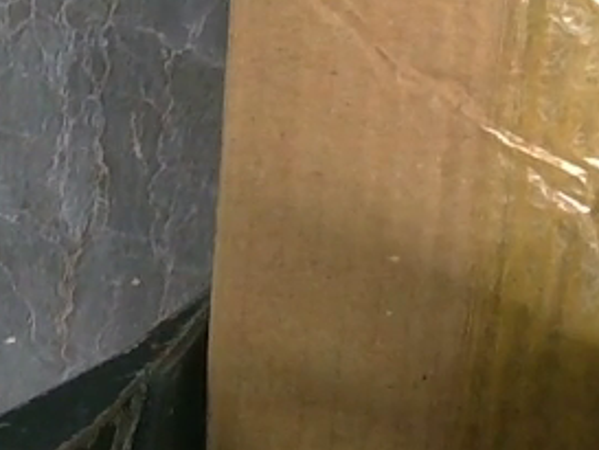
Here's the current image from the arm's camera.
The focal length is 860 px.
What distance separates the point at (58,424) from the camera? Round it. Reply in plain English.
The camera is 4 in from the point at (58,424).
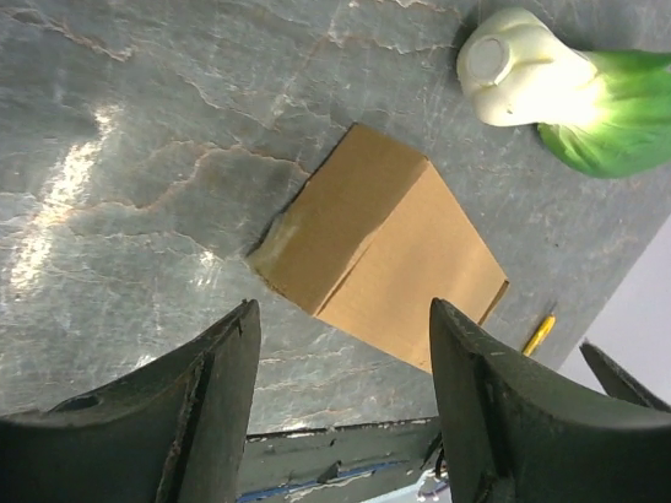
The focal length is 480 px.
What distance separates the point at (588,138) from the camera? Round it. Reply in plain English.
The camera is 12 in from the point at (588,138).
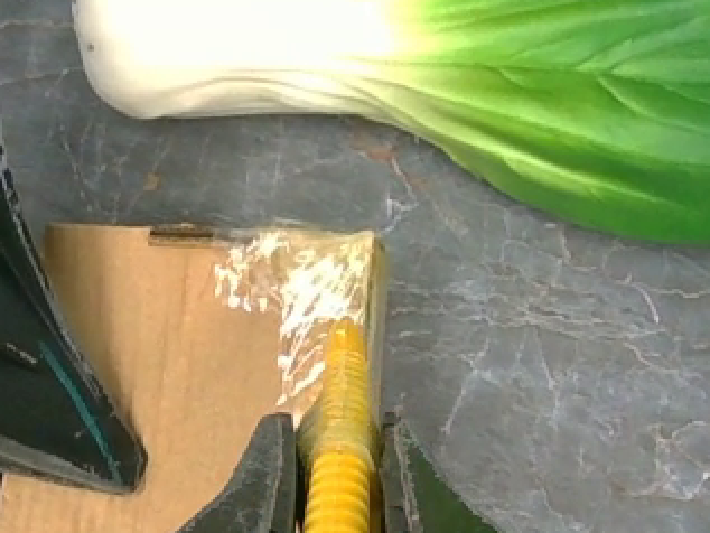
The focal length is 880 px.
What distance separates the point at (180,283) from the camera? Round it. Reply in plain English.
The camera is 9 in from the point at (180,283).
